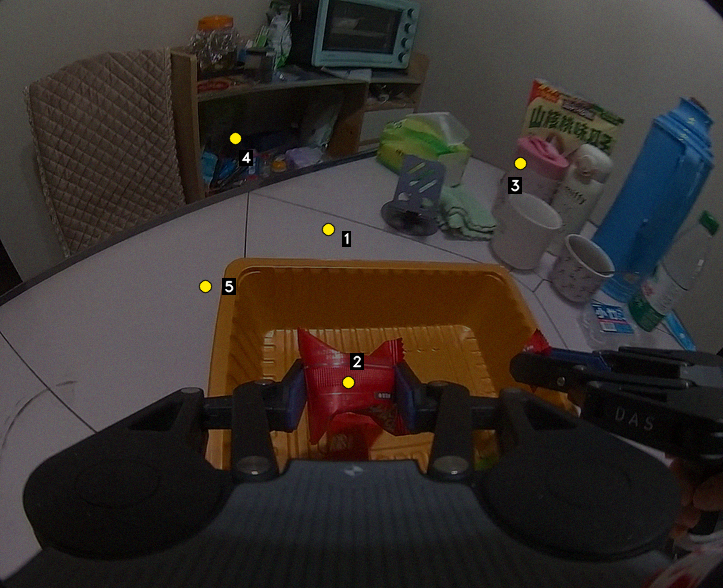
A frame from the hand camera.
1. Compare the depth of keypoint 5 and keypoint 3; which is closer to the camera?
keypoint 5
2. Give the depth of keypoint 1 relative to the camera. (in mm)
440 millimeters
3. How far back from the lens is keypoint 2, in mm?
136 millimeters
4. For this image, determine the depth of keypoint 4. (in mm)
1111 millimeters
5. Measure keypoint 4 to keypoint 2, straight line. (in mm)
1219 millimeters
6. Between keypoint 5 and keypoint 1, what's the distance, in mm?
178 millimeters
